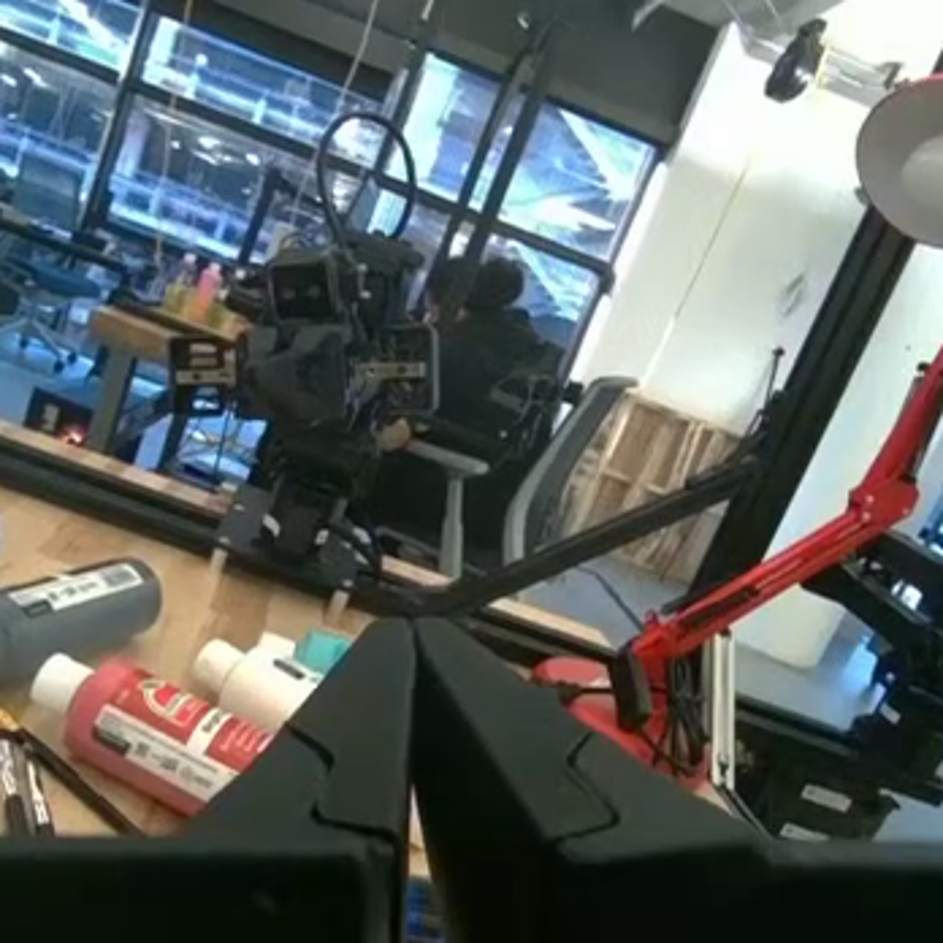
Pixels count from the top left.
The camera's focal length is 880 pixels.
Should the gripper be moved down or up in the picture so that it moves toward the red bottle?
down
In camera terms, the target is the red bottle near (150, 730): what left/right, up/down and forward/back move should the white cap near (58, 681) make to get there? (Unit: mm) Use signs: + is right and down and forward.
[48, 18, -19]
